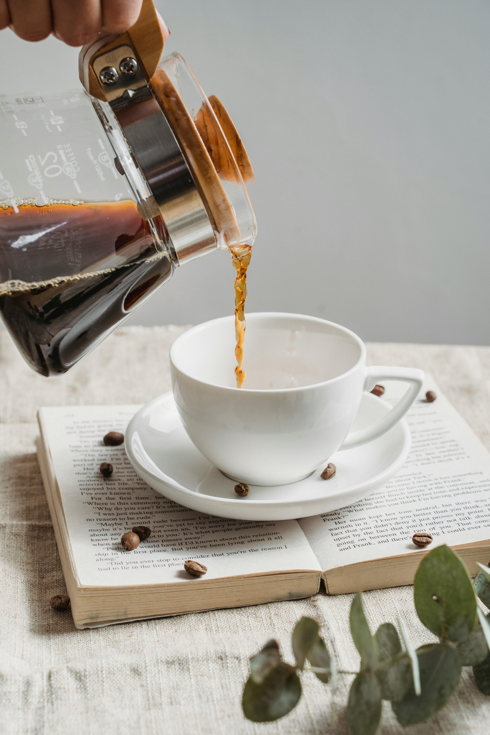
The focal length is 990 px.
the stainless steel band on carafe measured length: 4.0 in
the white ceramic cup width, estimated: 3.5 in
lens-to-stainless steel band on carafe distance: 16.9 in
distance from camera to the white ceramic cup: 18.9 in
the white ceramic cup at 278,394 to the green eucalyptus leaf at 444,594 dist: 5.1 in
